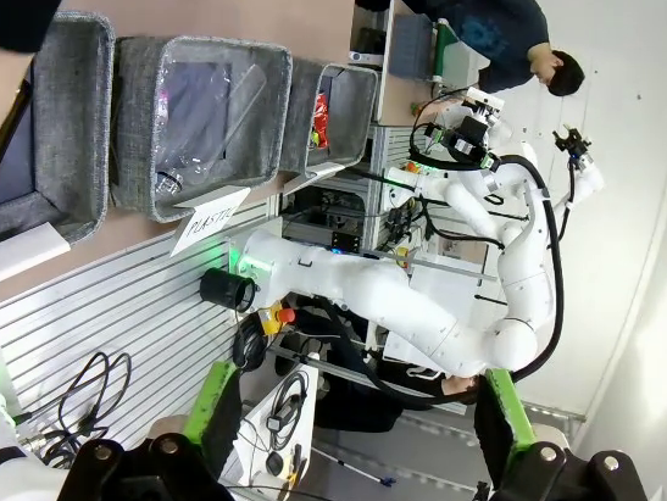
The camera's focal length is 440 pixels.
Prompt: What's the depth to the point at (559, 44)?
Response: 298.7 cm.

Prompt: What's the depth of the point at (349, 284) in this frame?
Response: 99.0 cm.

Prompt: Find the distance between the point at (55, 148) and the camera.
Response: 39.4 cm.

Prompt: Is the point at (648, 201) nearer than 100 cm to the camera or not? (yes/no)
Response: No.

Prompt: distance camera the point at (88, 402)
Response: 68.1 cm.

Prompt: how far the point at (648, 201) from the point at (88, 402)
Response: 389.9 cm.

